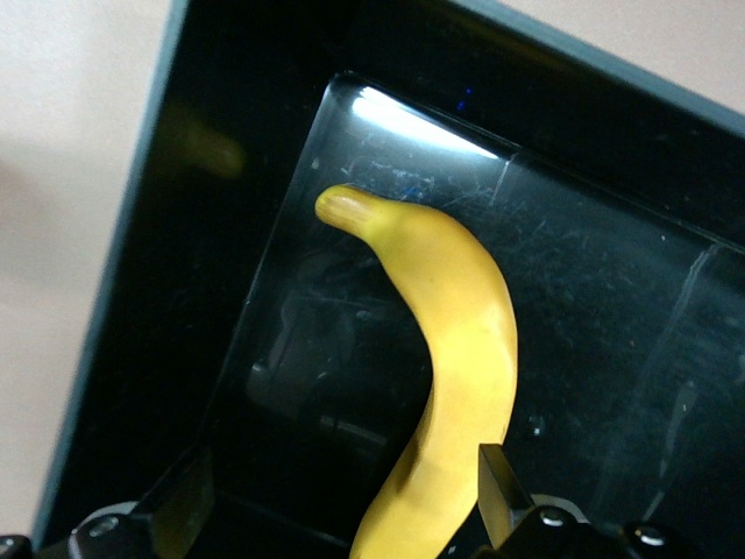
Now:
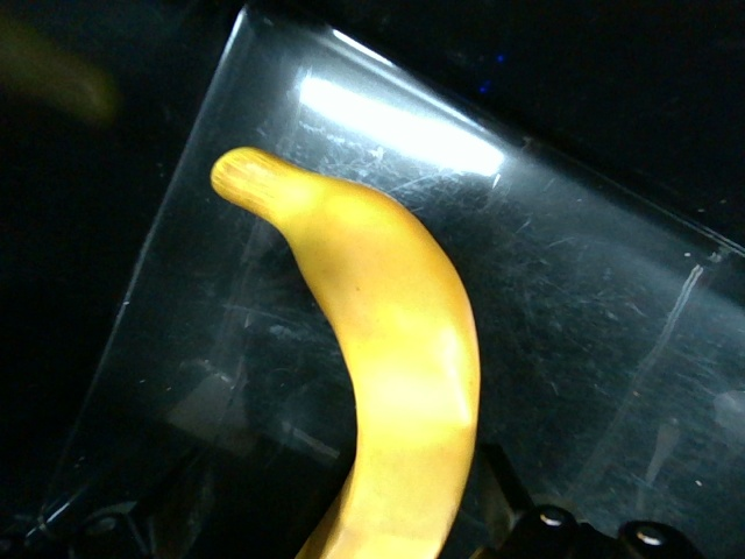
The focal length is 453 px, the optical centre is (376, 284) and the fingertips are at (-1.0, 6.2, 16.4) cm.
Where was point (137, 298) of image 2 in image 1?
[256, 298]
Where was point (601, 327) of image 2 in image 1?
[602, 296]
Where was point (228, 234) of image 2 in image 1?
[322, 246]
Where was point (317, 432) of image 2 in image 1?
[393, 389]
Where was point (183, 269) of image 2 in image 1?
[289, 272]
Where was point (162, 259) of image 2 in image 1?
[273, 267]
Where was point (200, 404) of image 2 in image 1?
[305, 374]
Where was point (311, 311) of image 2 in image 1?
[385, 298]
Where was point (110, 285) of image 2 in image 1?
[240, 290]
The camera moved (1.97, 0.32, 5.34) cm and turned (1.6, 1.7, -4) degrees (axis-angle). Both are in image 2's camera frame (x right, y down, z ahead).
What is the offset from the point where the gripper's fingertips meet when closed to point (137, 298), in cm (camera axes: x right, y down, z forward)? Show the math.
Match in image 1: (256, 298)
Lens distortion: small
Without the rotation = (256, 298) rotated by (-1.6, -1.7, 4) degrees = (240, 302)
Parallax in x = 240 - 137 = 103 px
Pixels from centre = 240 - 376 = -136 px
Depth = (focal length * move right - pixels from centre * move ahead) / parallax = (453 * 1.97 - (-136) * 5.34) / 103 = (892.41 - (-726.24)) / 103 = 1618.65 / 103 = 15.7 cm
Right of the camera = (x - centre x) * depth / focal length = (137 - 376) * 15.7 / 453 = -8.3 cm
Down from the camera = (y - centre y) * depth / focal length = (298 - 284) * 15.7 / 453 = 0.5 cm
From the fingertips = (right, down, depth) - fingertips = (-8.3, 0.5, 15.7) - (-1.0, 6.2, 16.4) = (-7.3, -5.7, -0.7) cm
Between the fingers? no
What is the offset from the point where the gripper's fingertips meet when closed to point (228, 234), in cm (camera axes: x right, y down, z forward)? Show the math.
Match in image 1: (322, 246)
Lens distortion: small
Without the rotation = (322, 246) rotated by (-1.6, -1.7, 4) degrees = (311, 254)
Parallax in x = 311 - 228 = 83 px
Pixels from centre = 311 - 376 = -65 px
Depth = (focal length * move right - pixels from centre * move ahead) / parallax = (453 * 1.97 - (-65) * 5.34) / 83 = (892.41 - (-347.1)) / 83 = 1239.51 / 83 = 14.9 cm
Right of the camera = (x - centre x) * depth / focal length = (228 - 376) * 14.9 / 453 = -4.9 cm
Down from the camera = (y - centre y) * depth / focal length = (234 - 284) * 14.9 / 453 = -1.6 cm
From the fingertips = (right, down, depth) - fingertips = (-4.9, -1.6, 14.9) - (-1.0, 6.2, 16.4) = (-3.9, -7.8, -1.5) cm
Between the fingers? no
